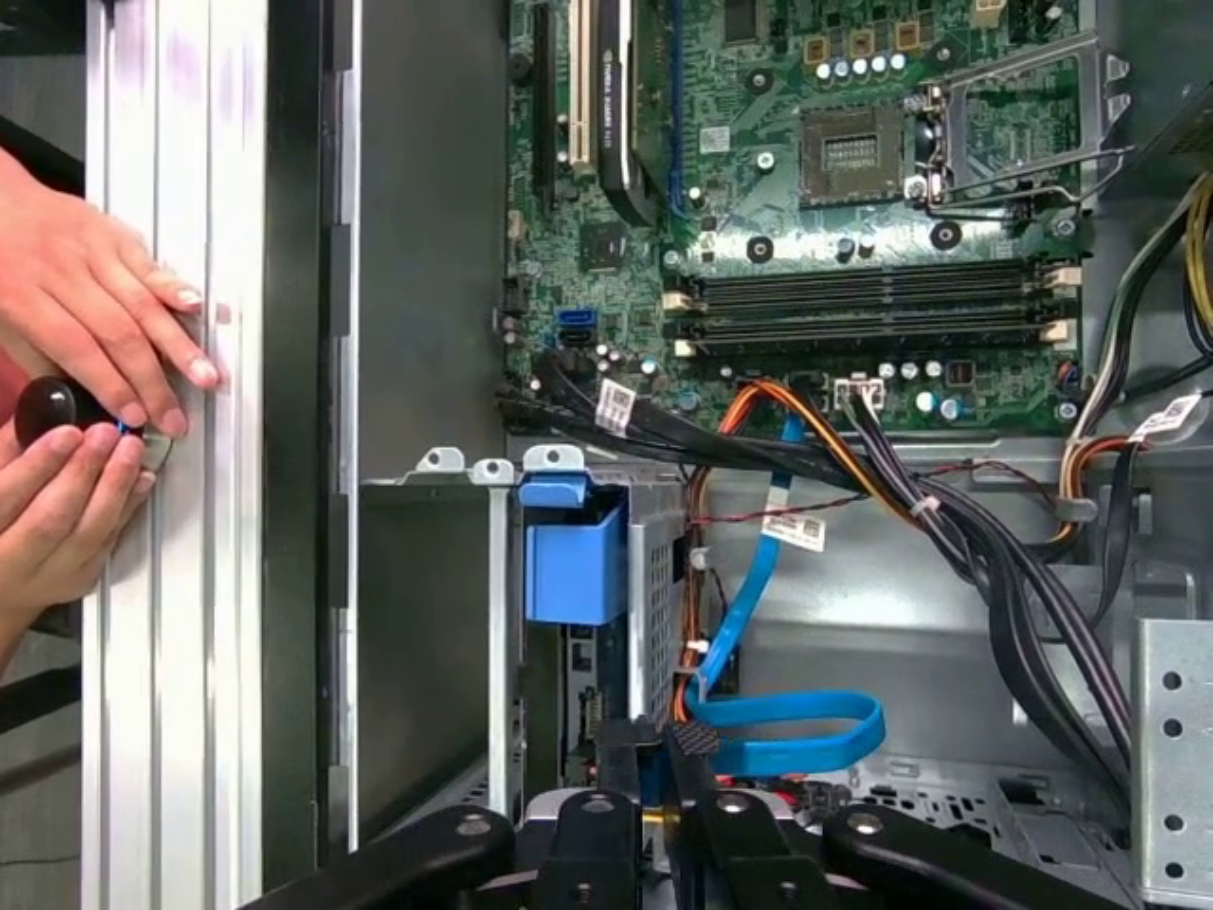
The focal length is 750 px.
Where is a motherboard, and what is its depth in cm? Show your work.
Position in the image: (823, 198)
Edges: (508, 208), (1080, 217)
Apparent span = √((1080 − 508)² + (217 − 208)²) = 572 px
Physical span ≈ 24.7 cm
Distance from the camera = focal length × physical span / apparent span = 750 × 24.7 / 572 = 32.4 cm
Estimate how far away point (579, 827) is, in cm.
10.7
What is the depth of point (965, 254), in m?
0.31
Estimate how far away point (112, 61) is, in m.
0.47
